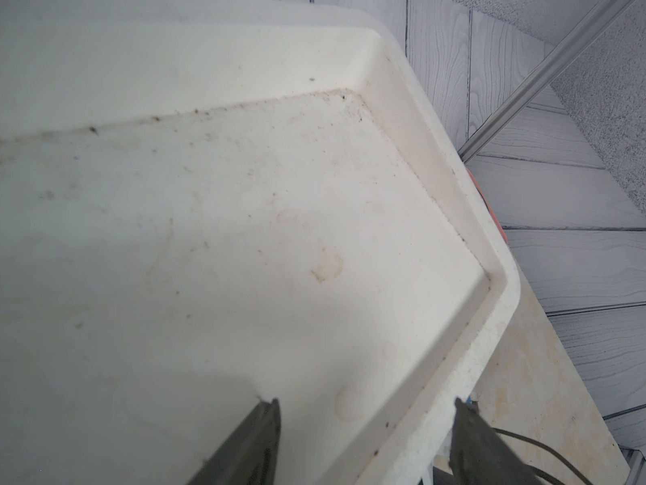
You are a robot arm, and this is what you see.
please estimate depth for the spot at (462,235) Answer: About 0.171 metres.
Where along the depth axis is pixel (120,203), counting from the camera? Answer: Close to 0.107 metres.
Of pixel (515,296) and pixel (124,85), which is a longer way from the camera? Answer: Pixel (515,296), I'd say.
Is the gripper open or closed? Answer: It is open.
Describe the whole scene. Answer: A large, shallow white tray fills most of the view, with brown stains and dark specks on its surface. Beyond its edge are grey wood-look boards, a metal pole, a beige surface and a dark cable. Two dark gripper fingers reach in from the bottom of the picture.
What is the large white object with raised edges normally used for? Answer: A tray like this is normally used for holding or carrying things and keeping them from spilling out.
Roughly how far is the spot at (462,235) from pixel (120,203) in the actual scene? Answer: Somewhere around 0.177 metres.
